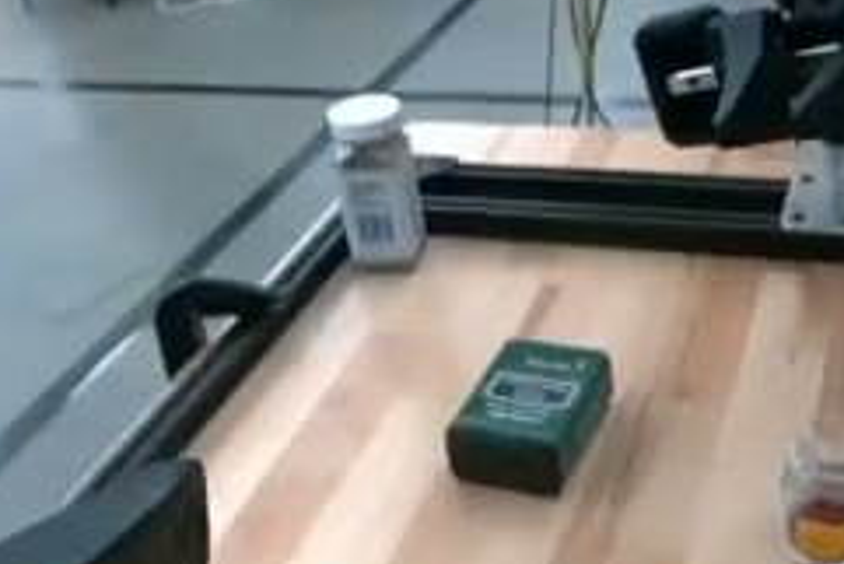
Operator: Find which of the green box @ column 537, row 404 and the small jar @ column 831, row 474 lies farther from the camera.
Robot: the green box
Operator: Give your best guess for how wide the green box @ column 537, row 404 is. Report lengths in centimetres. Round it.
Robot: ~6 cm
